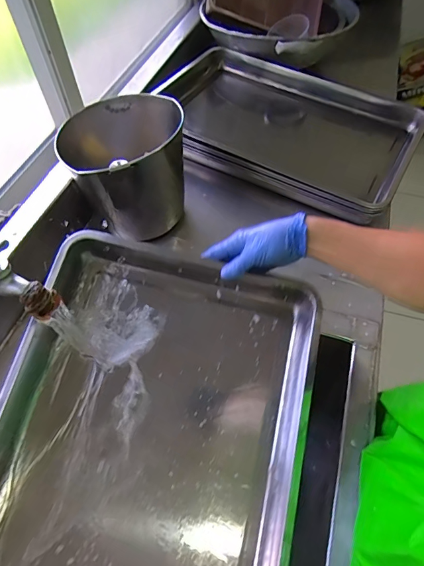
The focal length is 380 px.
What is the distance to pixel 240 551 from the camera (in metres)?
0.486

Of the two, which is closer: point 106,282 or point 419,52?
point 106,282

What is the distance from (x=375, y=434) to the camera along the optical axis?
555 mm

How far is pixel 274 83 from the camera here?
98.4 centimetres

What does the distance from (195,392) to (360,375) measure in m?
0.263

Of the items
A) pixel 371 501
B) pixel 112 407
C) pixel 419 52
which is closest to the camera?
pixel 371 501

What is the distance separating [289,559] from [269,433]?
0.539 feet

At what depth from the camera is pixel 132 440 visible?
0.522 metres

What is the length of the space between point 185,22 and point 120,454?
1.090 m

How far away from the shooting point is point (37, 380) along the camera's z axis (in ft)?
1.772

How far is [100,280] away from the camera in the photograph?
1.940 ft

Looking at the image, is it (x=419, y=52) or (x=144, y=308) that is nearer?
(x=144, y=308)

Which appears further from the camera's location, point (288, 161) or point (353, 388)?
point (288, 161)

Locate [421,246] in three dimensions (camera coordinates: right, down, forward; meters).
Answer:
(0.246, -0.043, 0.448)

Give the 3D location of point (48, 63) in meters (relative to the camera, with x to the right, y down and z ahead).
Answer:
(-0.293, -0.392, 0.682)

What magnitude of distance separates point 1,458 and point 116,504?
0.532ft

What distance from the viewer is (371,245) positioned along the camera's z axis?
1.556 ft

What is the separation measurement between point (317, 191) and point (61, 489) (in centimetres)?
64.2

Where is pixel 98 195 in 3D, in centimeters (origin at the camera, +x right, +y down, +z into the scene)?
(-19.2, -14.8, 64.3)

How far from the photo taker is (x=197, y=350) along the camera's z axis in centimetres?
56.8

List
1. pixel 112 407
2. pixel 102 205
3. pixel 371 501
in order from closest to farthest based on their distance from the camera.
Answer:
pixel 371 501
pixel 112 407
pixel 102 205

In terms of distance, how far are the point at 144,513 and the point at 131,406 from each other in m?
0.135

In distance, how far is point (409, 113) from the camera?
0.909 metres
